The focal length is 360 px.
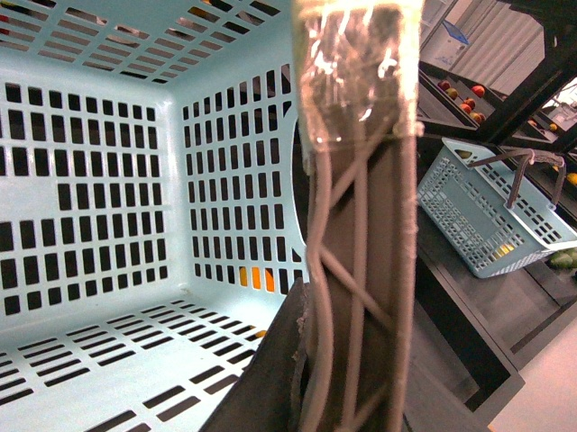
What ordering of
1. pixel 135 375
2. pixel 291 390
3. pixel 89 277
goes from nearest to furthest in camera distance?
pixel 291 390 < pixel 135 375 < pixel 89 277

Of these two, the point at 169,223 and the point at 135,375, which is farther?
the point at 169,223

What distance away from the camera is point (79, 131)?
0.291 metres

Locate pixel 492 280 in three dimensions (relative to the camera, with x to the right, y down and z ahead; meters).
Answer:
(0.616, 0.180, 1.076)

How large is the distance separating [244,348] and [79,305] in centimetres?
14.7

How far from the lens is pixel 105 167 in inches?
12.16

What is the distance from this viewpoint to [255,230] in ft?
0.982

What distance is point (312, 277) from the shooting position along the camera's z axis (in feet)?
0.217

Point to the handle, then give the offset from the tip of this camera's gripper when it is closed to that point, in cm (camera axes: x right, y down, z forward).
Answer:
(361, 253), offset (0.5, -1.5, -3.6)

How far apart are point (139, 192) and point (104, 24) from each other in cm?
13.9

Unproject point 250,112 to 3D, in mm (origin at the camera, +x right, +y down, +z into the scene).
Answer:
(-30, -85, 280)

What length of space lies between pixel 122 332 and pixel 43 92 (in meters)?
0.193

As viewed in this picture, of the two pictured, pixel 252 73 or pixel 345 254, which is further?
pixel 252 73

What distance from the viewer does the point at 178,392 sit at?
0.216 metres

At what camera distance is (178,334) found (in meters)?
0.280

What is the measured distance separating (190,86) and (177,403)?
0.245m

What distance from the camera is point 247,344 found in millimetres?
272

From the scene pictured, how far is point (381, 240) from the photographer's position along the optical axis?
0.067 m
